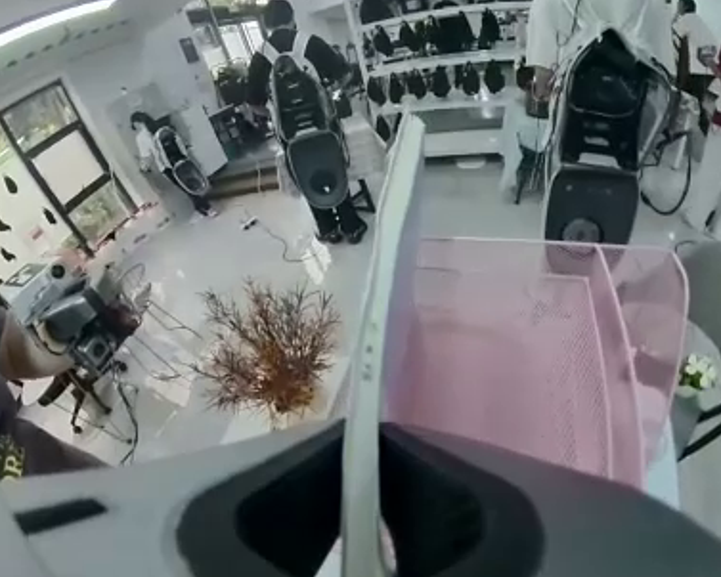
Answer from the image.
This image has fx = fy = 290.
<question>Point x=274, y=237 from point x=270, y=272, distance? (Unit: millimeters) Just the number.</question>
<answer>491</answer>
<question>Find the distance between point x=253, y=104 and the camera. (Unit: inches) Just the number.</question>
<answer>65.0</answer>
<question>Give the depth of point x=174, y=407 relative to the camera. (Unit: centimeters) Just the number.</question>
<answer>168.7</answer>
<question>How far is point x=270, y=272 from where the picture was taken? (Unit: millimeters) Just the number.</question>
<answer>2318</answer>
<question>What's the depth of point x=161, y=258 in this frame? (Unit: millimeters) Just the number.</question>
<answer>2994</answer>
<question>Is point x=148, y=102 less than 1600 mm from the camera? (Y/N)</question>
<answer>N</answer>
